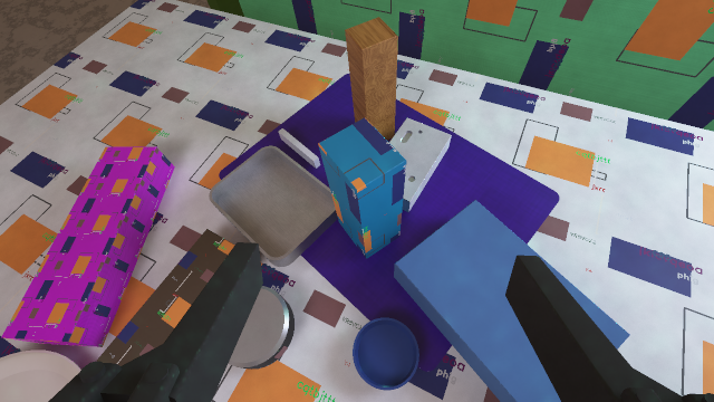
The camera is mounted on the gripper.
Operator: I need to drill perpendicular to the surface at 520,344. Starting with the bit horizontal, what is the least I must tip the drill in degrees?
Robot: 90 deg.
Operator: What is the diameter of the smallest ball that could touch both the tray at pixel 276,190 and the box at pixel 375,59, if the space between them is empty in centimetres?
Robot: 9.7 cm.
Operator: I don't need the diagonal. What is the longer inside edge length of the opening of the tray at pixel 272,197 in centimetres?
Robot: 14.9 cm.
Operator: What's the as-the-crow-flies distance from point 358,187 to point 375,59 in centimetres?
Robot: 18.1 cm.
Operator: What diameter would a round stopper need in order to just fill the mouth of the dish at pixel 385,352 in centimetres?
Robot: 6.5 cm.
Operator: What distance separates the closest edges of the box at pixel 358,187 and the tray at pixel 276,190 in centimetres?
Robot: 0.5 cm.
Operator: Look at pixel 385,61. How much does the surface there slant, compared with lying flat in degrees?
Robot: 90 deg.
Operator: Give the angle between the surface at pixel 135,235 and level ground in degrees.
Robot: 90 deg.
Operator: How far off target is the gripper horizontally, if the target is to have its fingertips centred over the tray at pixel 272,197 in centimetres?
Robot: 23.4 cm.
